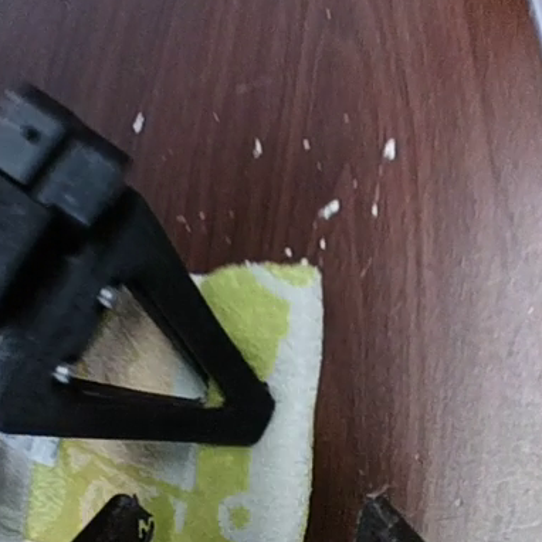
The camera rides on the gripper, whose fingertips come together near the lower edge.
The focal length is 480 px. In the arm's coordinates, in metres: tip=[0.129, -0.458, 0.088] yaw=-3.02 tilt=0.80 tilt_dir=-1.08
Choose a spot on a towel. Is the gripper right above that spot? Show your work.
Towel: pixel (227, 508)
Spot straight below the gripper: (297, 493)
Error right in the image ~ -0.021 m
Error up in the image ~ -0.005 m
Image right, in the arm's axes = (cos(yaw), sin(yaw)) = (cos(-3.02), sin(-3.02)) = (-0.993, -0.121)
Image up, in the arm's axes = (-sin(yaw), cos(yaw)) = (0.121, -0.993)
Move = error right * image right + error up * image up = -0.021 * (-0.993, -0.121) + (-0.005) * (0.121, -0.993) = (0.020, 0.008) m
Goal = tip + move = (0.129, -0.458) + (0.020, 0.008) = (0.149, -0.450) m
Length of the move = sqrt(0.020**2 + 0.008**2) = 0.022 m
Lined up (within 0.02 m)? 0.022 >= 0.02, so no
